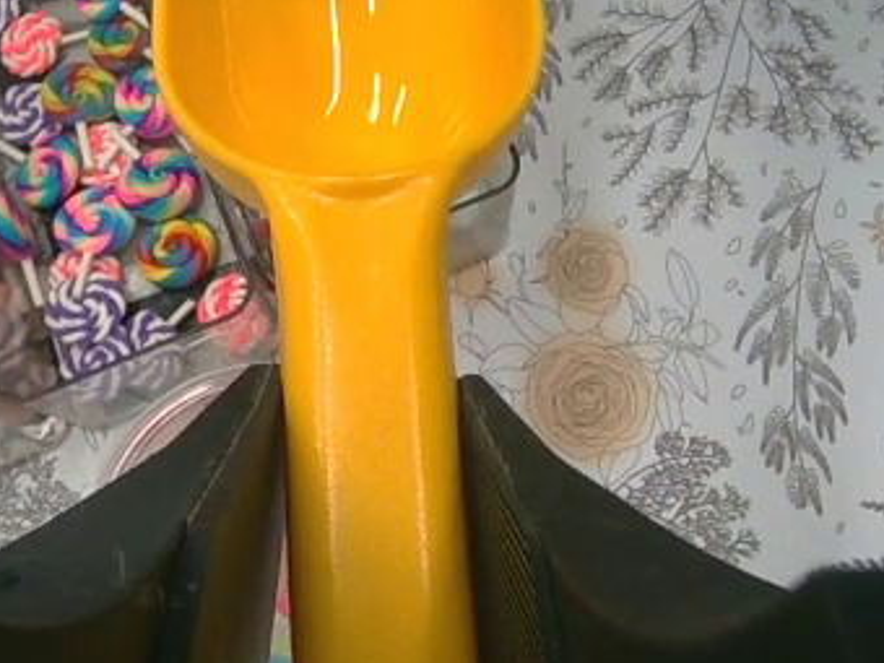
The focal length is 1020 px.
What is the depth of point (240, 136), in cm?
15.6
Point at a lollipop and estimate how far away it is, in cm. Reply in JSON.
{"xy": [172, 248], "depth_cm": 34.2}
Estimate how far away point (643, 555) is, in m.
0.082
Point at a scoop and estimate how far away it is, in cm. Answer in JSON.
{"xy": [352, 66], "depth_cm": 17.1}
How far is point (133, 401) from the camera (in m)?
0.338
